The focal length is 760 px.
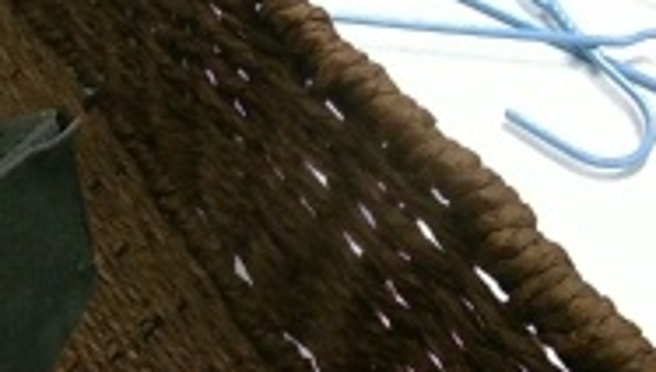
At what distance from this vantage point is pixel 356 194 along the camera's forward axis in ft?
0.476

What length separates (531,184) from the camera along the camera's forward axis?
27.5 centimetres

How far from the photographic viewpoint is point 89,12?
0.722 ft

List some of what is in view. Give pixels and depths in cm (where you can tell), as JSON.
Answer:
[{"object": "basket", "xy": [433, 208], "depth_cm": 12.6}, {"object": "hangers", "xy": [591, 15]}]

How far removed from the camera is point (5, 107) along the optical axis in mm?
253

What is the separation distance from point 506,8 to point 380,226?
213 millimetres

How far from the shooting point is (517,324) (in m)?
0.120

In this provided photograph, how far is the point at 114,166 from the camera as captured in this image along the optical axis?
0.804 feet

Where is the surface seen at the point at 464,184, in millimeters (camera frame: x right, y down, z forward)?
(21, 0, 119)

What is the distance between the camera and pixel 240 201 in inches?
7.70

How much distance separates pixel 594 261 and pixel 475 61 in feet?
0.311

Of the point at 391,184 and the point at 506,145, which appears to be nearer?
the point at 391,184

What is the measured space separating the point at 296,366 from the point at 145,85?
3.48 inches

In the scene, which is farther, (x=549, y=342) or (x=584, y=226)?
(x=584, y=226)

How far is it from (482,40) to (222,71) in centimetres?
17.5

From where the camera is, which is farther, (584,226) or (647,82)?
(647,82)

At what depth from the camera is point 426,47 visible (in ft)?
1.003

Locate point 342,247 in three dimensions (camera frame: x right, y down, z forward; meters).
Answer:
(0.003, 0.013, 0.161)
